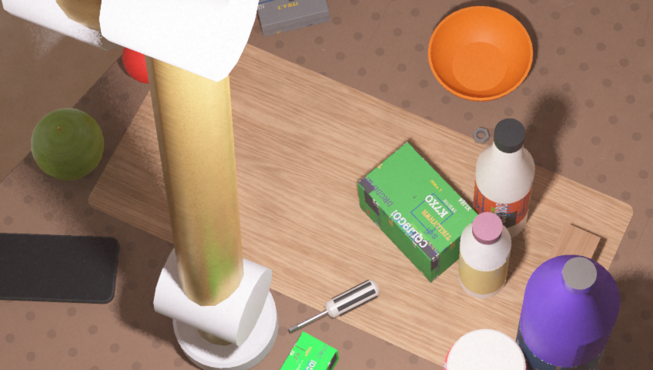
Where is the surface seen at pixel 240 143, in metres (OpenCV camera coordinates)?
(-0.097, -0.047, 1.800)

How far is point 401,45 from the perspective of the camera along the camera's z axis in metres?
1.833

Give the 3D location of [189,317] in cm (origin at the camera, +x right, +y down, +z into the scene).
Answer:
(-13.6, 13.1, 157.9)

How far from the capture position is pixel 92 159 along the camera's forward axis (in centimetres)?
175.3

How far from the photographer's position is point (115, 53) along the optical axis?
2331 mm

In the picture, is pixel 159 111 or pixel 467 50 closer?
pixel 159 111

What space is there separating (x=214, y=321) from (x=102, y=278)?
22.2 centimetres

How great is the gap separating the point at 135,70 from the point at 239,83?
12.1 cm

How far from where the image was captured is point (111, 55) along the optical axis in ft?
7.618

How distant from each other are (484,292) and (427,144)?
0.628 ft

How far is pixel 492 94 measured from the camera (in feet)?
5.869

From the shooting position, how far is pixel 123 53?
180.2 cm

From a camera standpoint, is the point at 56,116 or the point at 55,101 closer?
the point at 56,116

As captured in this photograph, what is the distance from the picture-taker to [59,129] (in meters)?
1.732

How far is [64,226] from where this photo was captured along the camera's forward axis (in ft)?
5.829

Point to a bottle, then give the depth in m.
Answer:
(484,256), 1.603 m

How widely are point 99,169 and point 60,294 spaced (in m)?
0.154

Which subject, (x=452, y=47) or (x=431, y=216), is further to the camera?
(x=452, y=47)
